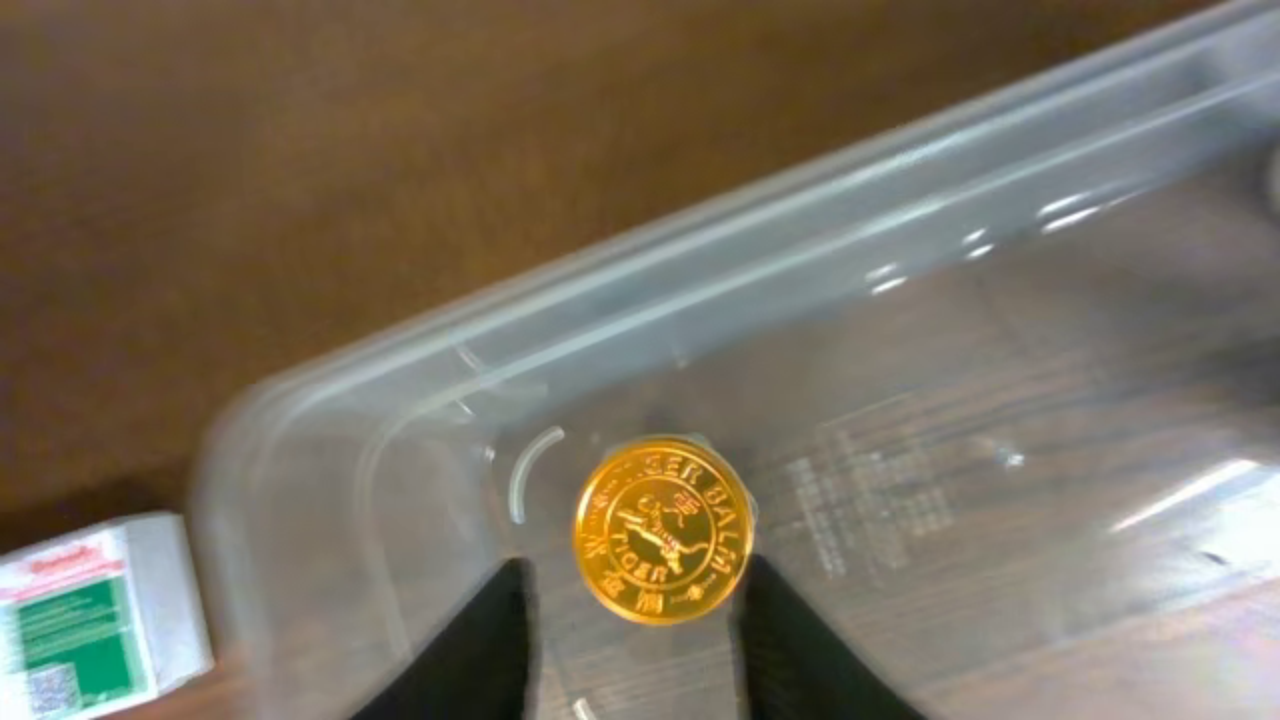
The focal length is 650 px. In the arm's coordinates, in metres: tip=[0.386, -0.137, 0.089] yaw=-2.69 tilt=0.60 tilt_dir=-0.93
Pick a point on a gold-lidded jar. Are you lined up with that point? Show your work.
Gold-lidded jar: pixel (665, 523)
Spot straight below the gripper: (659, 552)
Error right in the picture ≈ 0.002 m
Error up in the picture ≈ 0.006 m
Picture right, in the arm's axes = (cos(yaw), sin(yaw)) = (cos(-2.69), sin(-2.69)) = (-0.900, -0.436)
Picture up, in the arm's axes = (-sin(yaw), cos(yaw)) = (0.436, -0.900)
Move = error right * picture right + error up * picture up = 0.002 * (-0.900, -0.436) + 0.006 * (0.436, -0.900) = (0.001, -0.006) m
Target = tip + move = (0.386, -0.137) + (0.001, -0.006) = (0.387, -0.143) m
Distance to move = sqrt(0.001^2 + (-0.006)^2) = 0.006 m
Lined up (within 0.02 m)? 0.006 < 0.02, so yes
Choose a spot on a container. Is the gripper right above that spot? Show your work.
Container: pixel (953, 327)
Spot straight below the gripper: (659, 552)
Error right in the picture ≈ 0.082 m
Error up in the picture ≈ 0.058 m
Picture right, in the arm's axes = (cos(yaw), sin(yaw)) = (cos(-2.69), sin(-2.69)) = (-0.900, -0.436)
Picture up, in the arm's axes = (-sin(yaw), cos(yaw)) = (0.436, -0.900)
Move = error right * picture right + error up * picture up = 0.082 * (-0.900, -0.436) + 0.058 * (0.436, -0.900) = (-0.049, -0.088) m
Target = tip + move = (0.386, -0.137) + (-0.049, -0.088) = (0.337, -0.225) m
Distance to move = sqrt((-0.049)^2 + (-0.088)^2) = 0.101 m
Lined up (within 0.02 m)? 0.101 >= 0.02, so no
